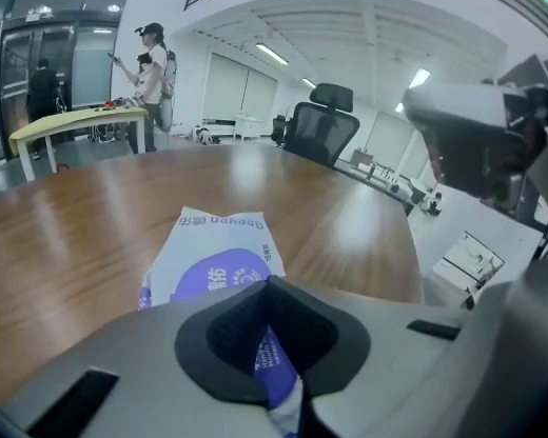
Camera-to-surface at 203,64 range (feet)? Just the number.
8.8
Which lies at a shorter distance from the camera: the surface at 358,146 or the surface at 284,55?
surface at 284,55
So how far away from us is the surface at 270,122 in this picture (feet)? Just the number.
19.0
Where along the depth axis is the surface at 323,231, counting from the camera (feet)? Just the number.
0.8
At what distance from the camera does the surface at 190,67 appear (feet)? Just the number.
8.2
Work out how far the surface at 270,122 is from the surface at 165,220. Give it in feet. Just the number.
22.5
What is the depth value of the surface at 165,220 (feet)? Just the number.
0.6
